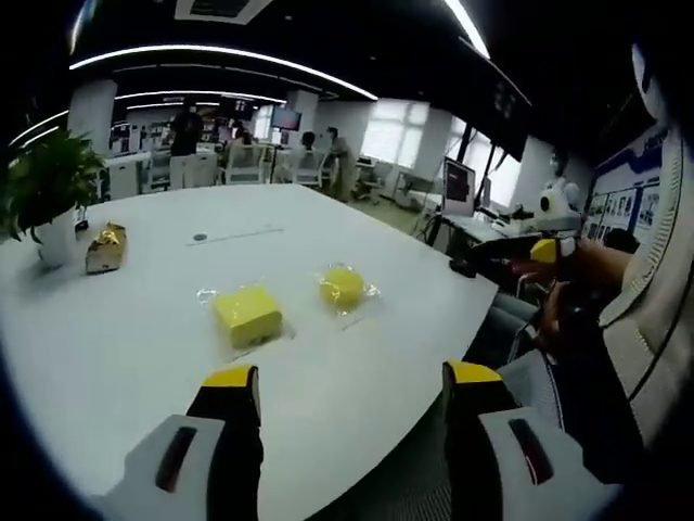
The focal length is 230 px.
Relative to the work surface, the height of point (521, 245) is 21.8 cm.
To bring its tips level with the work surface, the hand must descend 16.8 cm.
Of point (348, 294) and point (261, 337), point (261, 337) is lower.
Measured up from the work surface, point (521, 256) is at 20.3 cm.
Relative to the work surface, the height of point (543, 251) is 23.9 cm.
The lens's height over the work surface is 26.9 cm.
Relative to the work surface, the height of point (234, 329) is 3.4 cm.
